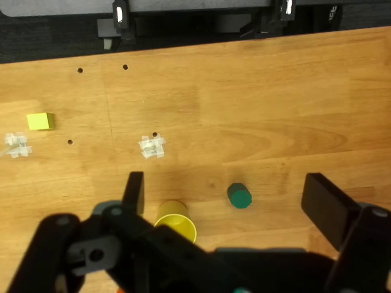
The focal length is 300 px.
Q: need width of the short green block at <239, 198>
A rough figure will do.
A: 0.04 metres.
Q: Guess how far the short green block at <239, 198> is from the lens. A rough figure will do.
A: 0.55 metres.
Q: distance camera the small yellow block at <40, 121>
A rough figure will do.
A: 0.52 metres.
